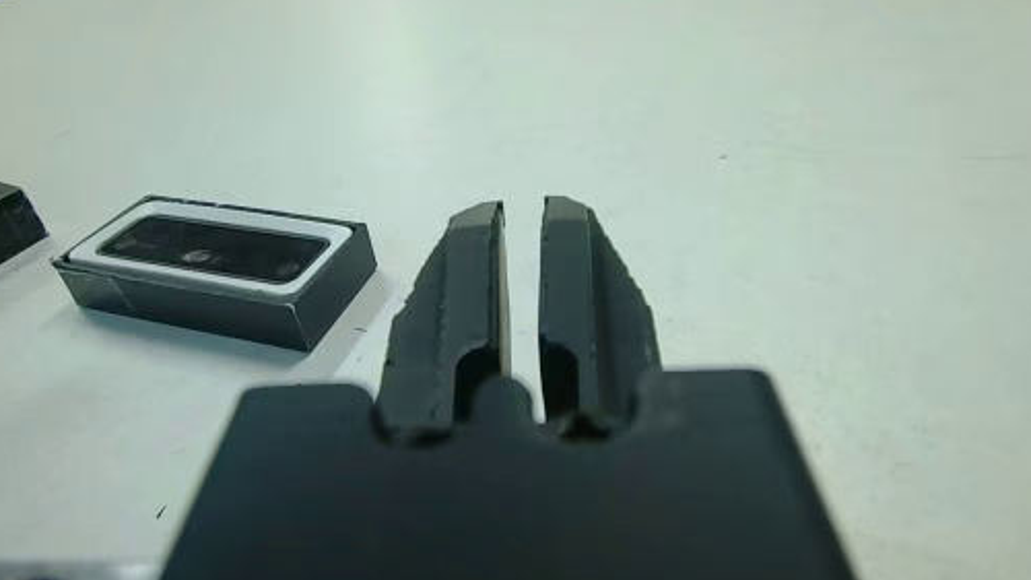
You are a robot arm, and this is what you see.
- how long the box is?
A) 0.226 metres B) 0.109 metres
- B)
